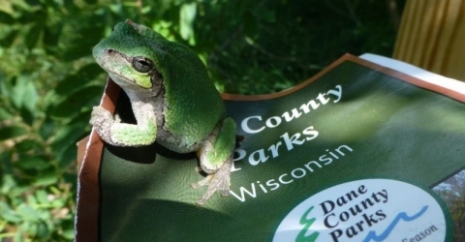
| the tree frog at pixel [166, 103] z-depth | 7 inches |
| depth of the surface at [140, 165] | 7 inches |
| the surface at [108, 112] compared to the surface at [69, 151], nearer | the surface at [108, 112] |
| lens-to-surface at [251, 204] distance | 7 inches |
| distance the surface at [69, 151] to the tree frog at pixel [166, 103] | 3 inches |
